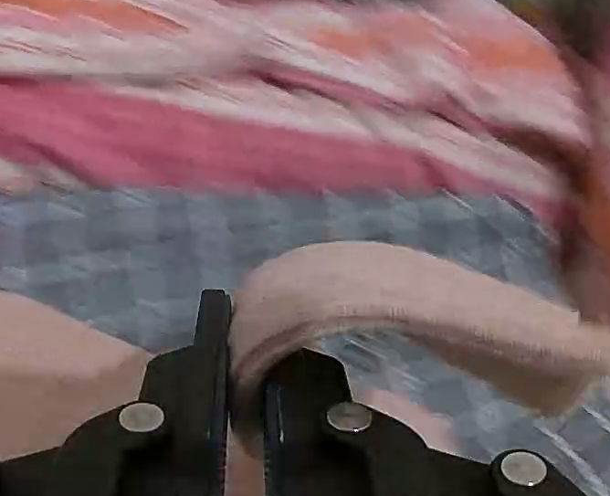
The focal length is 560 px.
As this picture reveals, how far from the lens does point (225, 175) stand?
0.359 m

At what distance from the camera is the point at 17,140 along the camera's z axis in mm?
316

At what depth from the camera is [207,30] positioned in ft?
1.226

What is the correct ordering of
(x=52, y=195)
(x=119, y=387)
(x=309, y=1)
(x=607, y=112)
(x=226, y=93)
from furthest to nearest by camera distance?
(x=309, y=1), (x=607, y=112), (x=226, y=93), (x=52, y=195), (x=119, y=387)

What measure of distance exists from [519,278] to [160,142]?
0.263m

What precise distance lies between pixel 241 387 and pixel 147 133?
0.922 feet

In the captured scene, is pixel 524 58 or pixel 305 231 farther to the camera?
pixel 524 58

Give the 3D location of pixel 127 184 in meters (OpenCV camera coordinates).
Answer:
(-0.112, -0.038, 0.341)

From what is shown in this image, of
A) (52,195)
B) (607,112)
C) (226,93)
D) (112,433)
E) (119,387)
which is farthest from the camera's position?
(607,112)

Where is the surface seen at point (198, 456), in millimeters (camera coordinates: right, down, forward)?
(-14, 29, 74)

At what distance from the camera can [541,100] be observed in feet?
1.353

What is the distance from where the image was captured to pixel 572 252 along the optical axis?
0.445 metres

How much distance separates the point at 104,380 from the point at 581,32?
468 millimetres

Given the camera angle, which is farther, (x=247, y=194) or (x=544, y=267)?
(x=544, y=267)

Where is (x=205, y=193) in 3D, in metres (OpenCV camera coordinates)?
(-0.062, -0.034, 0.348)

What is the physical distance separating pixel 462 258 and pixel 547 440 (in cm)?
13.9

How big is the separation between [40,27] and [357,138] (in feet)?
0.747

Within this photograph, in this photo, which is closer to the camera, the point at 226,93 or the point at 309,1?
the point at 226,93

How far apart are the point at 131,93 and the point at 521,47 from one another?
31.4 centimetres

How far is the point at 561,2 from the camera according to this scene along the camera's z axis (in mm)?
440

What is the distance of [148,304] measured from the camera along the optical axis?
32.1 cm

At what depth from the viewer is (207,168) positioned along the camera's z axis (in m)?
0.356

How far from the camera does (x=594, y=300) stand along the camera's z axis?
0.402m
